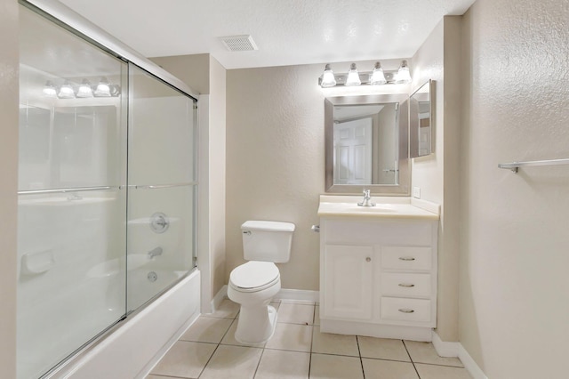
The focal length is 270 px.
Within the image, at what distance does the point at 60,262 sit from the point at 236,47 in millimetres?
1787

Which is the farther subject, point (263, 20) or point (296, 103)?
point (296, 103)

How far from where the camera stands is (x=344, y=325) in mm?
1888

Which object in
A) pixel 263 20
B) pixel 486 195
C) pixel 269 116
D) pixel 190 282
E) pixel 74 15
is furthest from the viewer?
pixel 269 116

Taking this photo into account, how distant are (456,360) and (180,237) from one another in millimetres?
2030

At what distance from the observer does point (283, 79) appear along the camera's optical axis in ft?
7.83

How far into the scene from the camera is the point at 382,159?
7.63ft

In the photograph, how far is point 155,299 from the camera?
1687 mm

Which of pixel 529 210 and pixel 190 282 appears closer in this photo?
pixel 529 210

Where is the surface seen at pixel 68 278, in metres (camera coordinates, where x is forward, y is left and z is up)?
(1.43, 1.15, -0.47)

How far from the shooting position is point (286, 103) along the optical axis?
2.39 metres

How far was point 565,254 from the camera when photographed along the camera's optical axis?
0.94m

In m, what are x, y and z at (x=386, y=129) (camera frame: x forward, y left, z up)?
(2.33, -0.88, 0.52)

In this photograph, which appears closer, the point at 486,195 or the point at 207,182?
the point at 486,195

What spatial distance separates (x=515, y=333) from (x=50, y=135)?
2343 mm

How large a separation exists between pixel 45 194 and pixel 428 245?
7.13ft

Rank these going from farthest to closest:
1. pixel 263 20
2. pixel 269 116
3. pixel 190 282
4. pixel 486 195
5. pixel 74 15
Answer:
pixel 269 116 → pixel 190 282 → pixel 263 20 → pixel 486 195 → pixel 74 15

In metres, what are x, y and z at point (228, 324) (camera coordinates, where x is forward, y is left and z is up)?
(2.03, 0.43, -1.02)

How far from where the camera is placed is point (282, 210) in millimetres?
2426

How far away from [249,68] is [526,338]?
2530 mm

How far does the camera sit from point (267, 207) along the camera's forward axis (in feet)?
8.01

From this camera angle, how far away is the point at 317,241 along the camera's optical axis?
2418mm

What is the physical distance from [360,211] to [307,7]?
1.32 m
